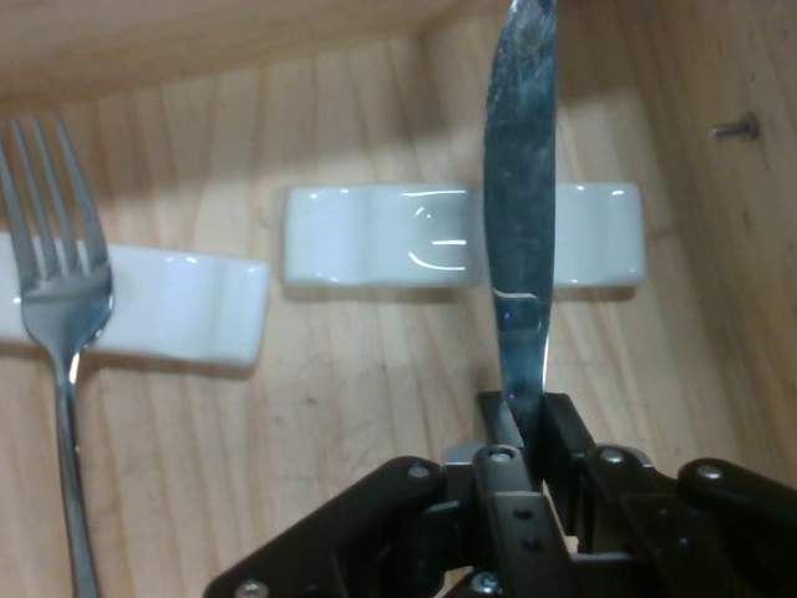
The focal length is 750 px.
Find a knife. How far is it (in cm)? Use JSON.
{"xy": [521, 212], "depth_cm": 17.9}
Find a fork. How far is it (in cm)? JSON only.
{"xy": [56, 287], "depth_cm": 23.4}
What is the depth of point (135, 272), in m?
0.241
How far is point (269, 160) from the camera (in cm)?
25.8
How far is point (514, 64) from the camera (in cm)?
17.4
